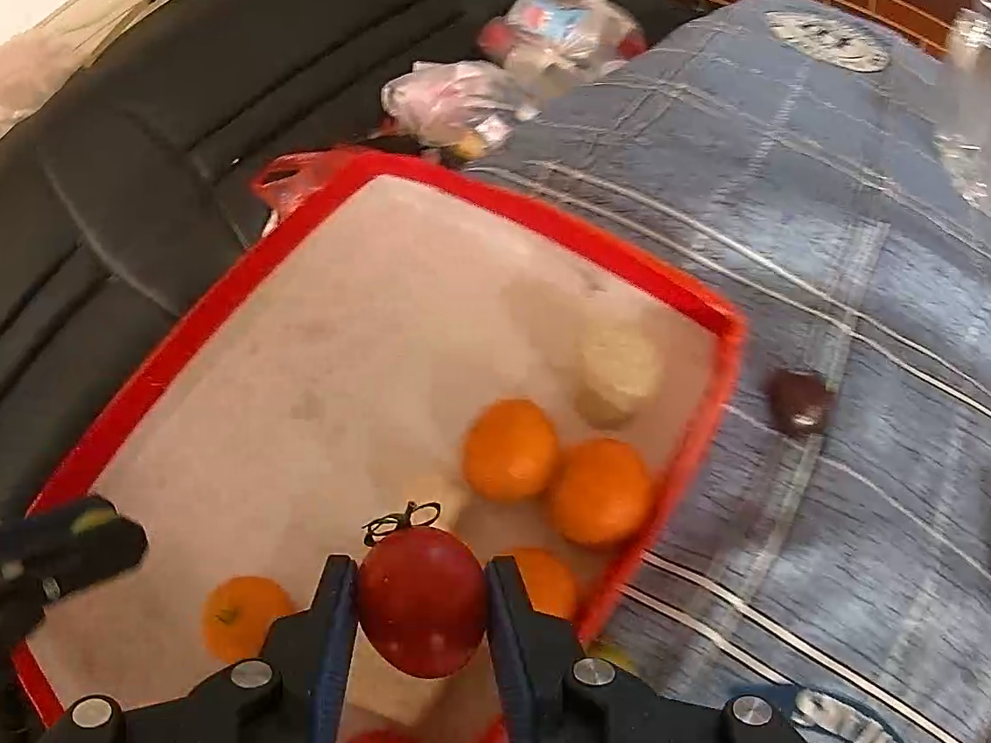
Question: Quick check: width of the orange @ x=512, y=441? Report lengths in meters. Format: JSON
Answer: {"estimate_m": 0.031}

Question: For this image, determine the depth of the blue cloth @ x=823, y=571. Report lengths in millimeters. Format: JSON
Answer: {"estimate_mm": 149}

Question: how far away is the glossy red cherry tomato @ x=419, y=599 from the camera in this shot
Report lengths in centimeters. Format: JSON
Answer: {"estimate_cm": 10.7}

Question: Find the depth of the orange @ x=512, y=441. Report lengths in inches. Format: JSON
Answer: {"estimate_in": 6.7}

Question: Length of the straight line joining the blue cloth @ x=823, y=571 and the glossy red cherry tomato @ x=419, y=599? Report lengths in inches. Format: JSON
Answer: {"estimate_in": 6.0}

